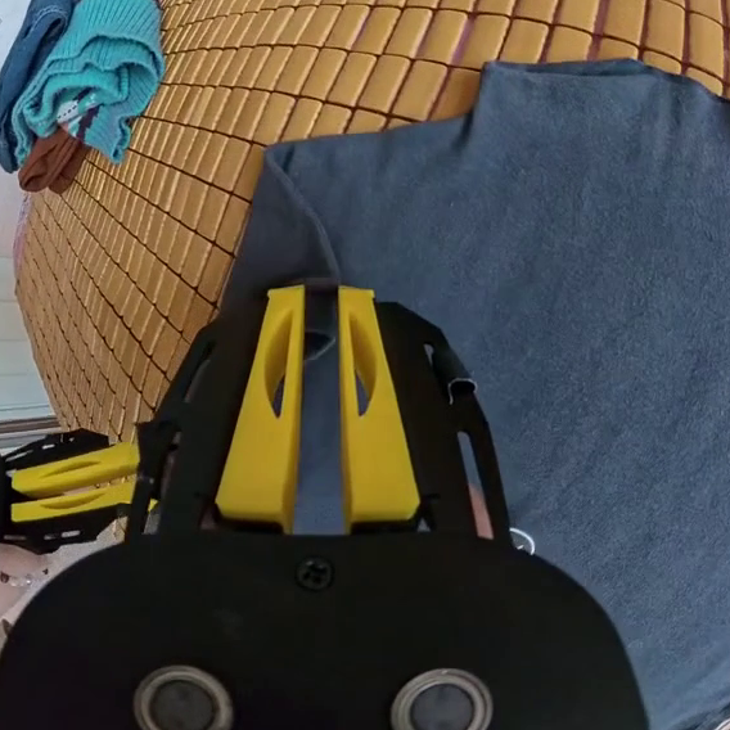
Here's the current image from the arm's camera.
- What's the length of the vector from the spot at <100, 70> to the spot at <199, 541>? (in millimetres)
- roughly 411 millimetres
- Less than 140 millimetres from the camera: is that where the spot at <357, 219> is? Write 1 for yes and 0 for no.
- 0
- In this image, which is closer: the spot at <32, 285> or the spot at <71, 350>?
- the spot at <71, 350>
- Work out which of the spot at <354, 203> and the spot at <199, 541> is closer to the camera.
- the spot at <199, 541>
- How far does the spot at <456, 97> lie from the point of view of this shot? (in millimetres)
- roughly 142 millimetres
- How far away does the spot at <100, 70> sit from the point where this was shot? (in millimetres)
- roughly 207 millimetres
